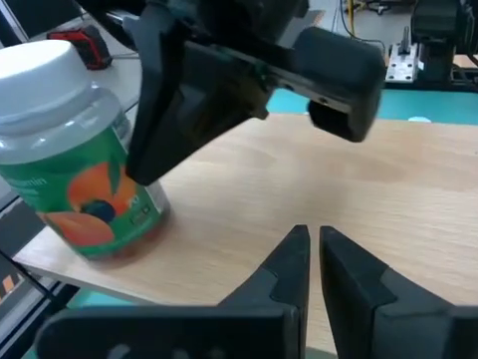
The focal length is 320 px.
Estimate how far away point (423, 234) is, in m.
0.182
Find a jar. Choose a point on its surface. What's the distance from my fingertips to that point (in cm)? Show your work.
Where the fingertips would meet: at (314, 239), depth ≈ 11.0 cm
Jar: at (58, 150), depth ≈ 14.6 cm
Ahead = object depth − fingertip depth = 14.6 − 11.0 = 3.6 cm
Right of the fingertips ≈ -11.4 cm
Down from the fingertips ≈ -3.4 cm
Straight-line distance = √(ahead² + right² + down²) = √(3.6² + (-11.4)² + (-3.4)²) = 12.4 cm
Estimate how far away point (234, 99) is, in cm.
17.7
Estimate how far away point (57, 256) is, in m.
0.203
